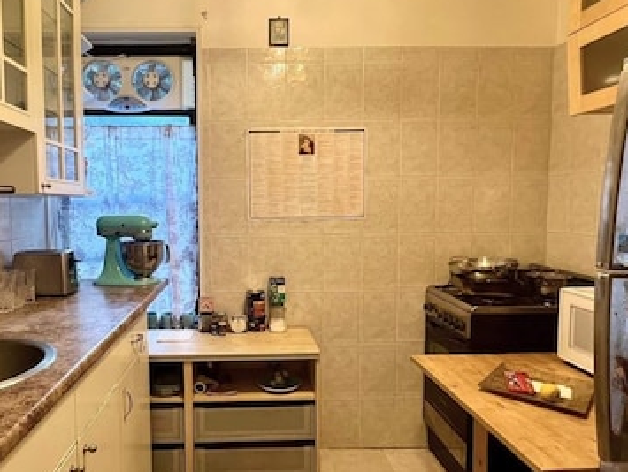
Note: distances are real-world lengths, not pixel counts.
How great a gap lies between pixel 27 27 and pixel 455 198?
216cm

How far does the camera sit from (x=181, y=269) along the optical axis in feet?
8.73

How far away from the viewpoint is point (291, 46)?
249 cm

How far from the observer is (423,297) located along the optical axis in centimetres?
269

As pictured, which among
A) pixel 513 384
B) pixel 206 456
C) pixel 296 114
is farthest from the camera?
pixel 296 114

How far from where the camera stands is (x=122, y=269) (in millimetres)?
2205

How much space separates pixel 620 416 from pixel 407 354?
1.56m

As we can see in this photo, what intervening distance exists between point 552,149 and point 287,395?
6.23ft

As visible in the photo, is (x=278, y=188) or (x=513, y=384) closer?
(x=513, y=384)

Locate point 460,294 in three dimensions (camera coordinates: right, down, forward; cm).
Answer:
(69, 28, 244)

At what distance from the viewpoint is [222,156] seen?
97.6 inches

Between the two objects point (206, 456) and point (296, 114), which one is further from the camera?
point (296, 114)

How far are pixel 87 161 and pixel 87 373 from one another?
66.7 inches

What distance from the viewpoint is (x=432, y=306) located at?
8.52 feet

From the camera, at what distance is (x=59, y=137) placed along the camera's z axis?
182cm

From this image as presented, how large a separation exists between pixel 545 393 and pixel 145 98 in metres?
2.30

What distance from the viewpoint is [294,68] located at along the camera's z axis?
8.19 feet

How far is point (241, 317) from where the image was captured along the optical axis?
2511 mm

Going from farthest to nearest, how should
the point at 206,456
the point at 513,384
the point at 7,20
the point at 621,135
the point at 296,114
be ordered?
the point at 296,114 > the point at 206,456 > the point at 513,384 > the point at 7,20 > the point at 621,135

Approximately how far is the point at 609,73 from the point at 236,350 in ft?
5.87

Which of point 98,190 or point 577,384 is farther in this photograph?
point 98,190

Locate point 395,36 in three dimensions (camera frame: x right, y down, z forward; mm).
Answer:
(403, -1058, 2568)

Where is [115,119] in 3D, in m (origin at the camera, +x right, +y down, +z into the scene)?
(-1.16, -0.68, 2.60)
